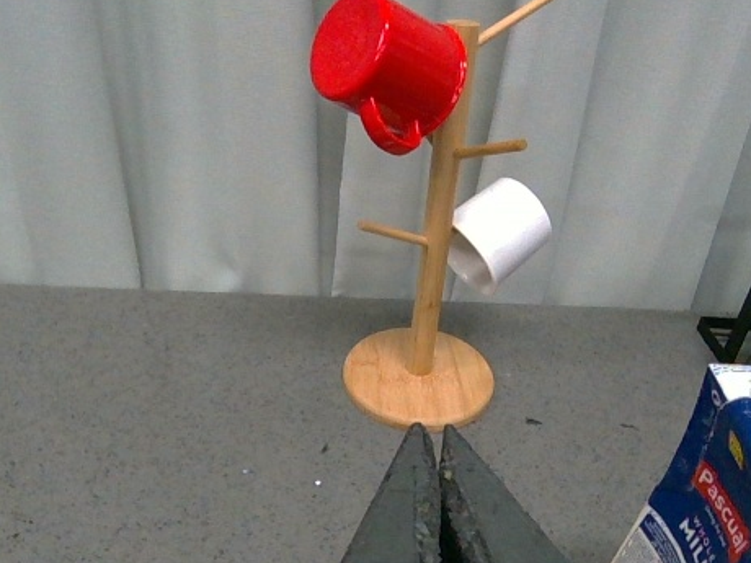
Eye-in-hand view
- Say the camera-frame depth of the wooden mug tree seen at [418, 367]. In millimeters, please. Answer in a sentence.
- From the lens, the wooden mug tree seen at [418, 367] is about 560 millimeters away.
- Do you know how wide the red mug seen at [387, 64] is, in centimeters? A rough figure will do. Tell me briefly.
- The red mug seen at [387, 64] measures 9 centimeters across.
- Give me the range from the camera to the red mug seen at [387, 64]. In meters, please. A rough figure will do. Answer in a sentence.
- The range from the camera to the red mug seen at [387, 64] is 0.36 meters.
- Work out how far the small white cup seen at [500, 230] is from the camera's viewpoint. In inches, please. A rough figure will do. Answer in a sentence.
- Looking through the camera, the small white cup seen at [500, 230] is about 19 inches away.
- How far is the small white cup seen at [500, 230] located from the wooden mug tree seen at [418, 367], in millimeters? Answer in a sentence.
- From the small white cup seen at [500, 230] to the wooden mug tree seen at [418, 367] it is 140 millimeters.
